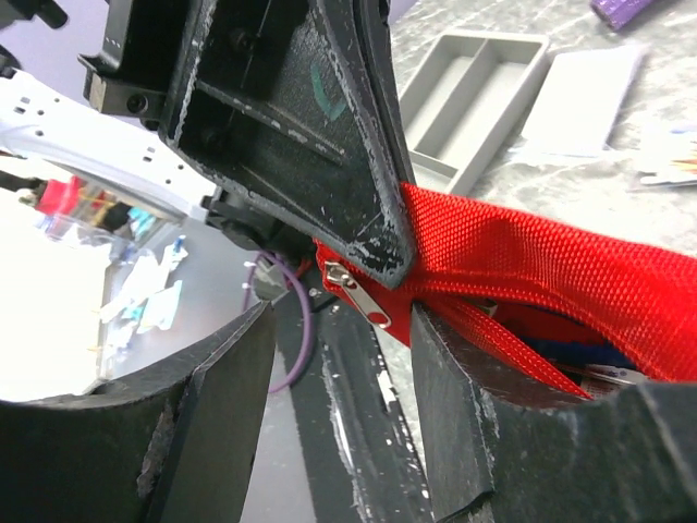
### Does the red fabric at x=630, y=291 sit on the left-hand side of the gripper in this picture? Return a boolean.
false

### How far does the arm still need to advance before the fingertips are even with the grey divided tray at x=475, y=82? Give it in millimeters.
Something like 355 mm.

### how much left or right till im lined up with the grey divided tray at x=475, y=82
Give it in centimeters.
It comes to 12.9 cm to the right.

